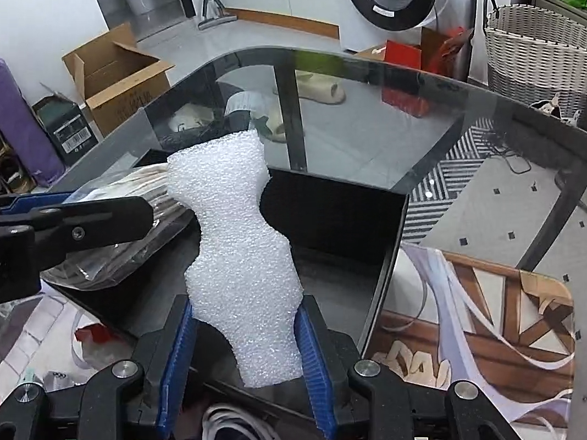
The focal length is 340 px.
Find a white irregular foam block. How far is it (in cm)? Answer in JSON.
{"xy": [239, 260], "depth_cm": 11.1}
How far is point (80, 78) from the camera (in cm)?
107.4
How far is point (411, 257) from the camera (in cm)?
21.3
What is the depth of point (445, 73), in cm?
93.2
